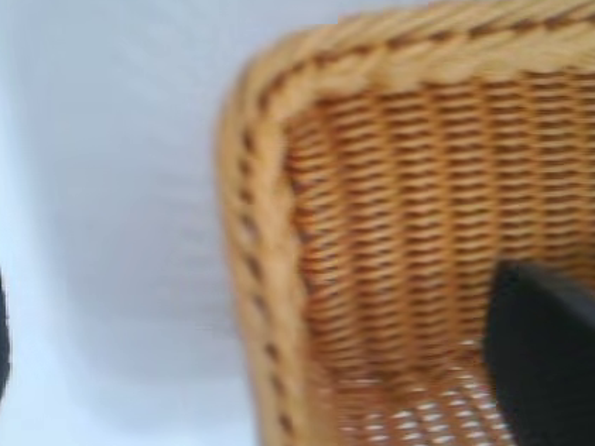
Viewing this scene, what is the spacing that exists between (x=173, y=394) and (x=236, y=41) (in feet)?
0.487

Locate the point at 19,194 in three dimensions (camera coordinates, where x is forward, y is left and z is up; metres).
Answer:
(0.269, 0.104, 0.011)

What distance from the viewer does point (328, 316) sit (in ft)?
0.957

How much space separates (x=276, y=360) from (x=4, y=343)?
0.118 metres

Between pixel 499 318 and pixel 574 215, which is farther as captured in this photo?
pixel 574 215

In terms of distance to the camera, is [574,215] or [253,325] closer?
[253,325]

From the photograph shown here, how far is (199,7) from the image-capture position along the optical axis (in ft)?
0.868

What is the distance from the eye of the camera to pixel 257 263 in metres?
0.214

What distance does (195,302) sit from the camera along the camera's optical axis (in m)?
0.301

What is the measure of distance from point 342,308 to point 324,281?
1.4 cm

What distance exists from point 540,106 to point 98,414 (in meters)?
0.217

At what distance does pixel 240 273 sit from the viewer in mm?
217

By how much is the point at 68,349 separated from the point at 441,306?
0.151m

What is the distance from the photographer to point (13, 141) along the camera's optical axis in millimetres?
263

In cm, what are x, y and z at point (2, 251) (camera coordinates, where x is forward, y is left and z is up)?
(27.4, 11.2, -1.1)

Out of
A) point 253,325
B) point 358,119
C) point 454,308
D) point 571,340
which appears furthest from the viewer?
point 454,308

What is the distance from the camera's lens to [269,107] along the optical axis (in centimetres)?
20.1

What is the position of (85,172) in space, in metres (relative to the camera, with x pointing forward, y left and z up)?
(0.273, 0.080, 0.019)

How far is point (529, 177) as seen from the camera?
299 millimetres

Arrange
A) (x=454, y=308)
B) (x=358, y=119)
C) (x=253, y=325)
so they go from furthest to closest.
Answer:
(x=454, y=308) > (x=358, y=119) > (x=253, y=325)

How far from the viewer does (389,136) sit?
0.911ft
